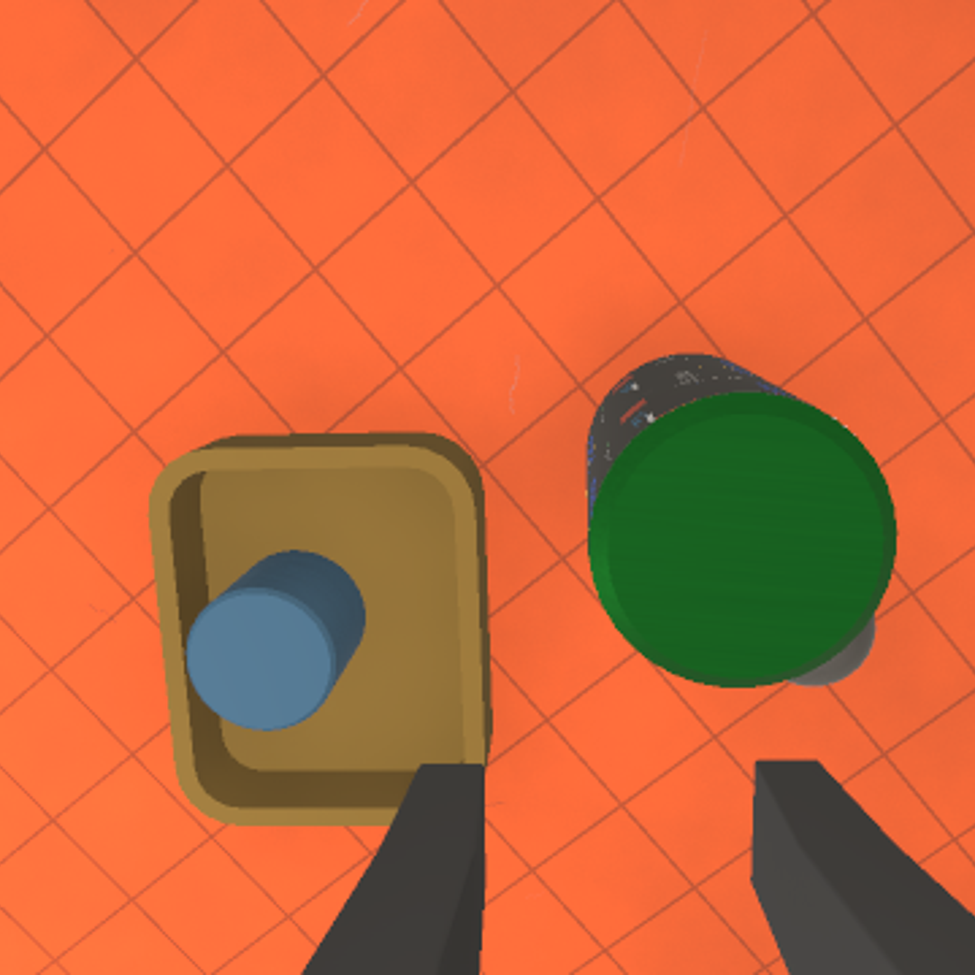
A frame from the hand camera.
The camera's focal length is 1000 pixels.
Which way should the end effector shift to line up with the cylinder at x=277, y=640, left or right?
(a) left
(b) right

a

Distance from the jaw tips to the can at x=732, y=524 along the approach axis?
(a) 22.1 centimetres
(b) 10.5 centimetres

b

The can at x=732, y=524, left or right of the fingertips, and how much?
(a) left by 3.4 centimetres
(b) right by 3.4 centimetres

b

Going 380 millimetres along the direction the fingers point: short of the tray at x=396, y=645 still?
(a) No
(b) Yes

a

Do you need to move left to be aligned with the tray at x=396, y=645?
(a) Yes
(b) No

a

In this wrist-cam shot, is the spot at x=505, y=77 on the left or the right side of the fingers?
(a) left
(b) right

a

